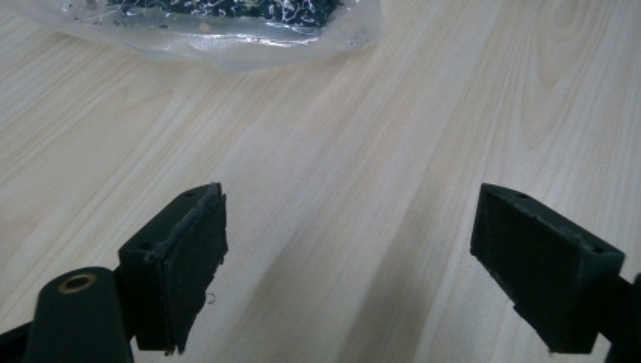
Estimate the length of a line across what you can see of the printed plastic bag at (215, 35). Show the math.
Physical size ≈ 17.3 cm
Edge pixels: (74, 35), (380, 35)
Size in the image = 380 - 74 = 306 px
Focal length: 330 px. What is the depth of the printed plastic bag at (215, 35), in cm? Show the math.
Distance = focal length × physical size / size in the image = 330 × 17.3 / 306 = 18.7 cm
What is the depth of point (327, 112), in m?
0.160
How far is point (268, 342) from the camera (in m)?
0.116
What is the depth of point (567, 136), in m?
0.153
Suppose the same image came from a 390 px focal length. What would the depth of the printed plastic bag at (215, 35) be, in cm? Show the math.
Distance = focal length × physical size / size in the image = 390 × 17.3 / 306 = 22.0 cm
